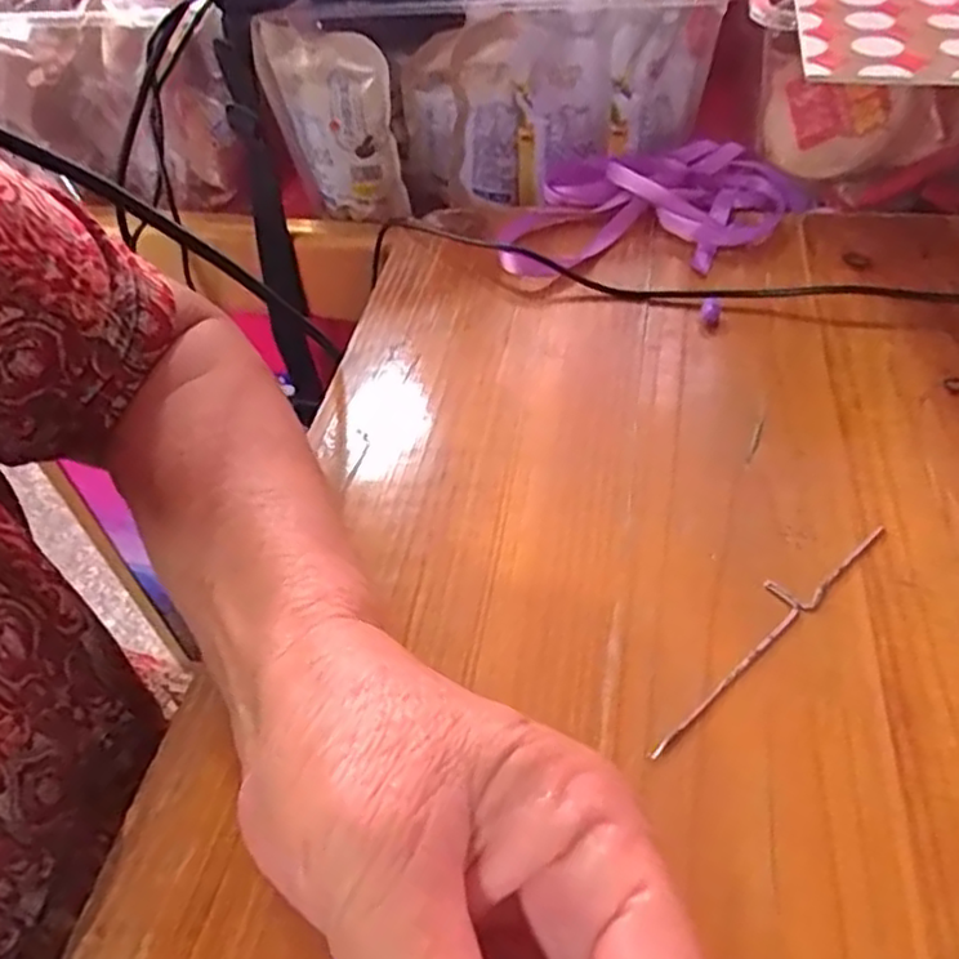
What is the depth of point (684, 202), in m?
0.424
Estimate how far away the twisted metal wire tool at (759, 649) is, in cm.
26.1
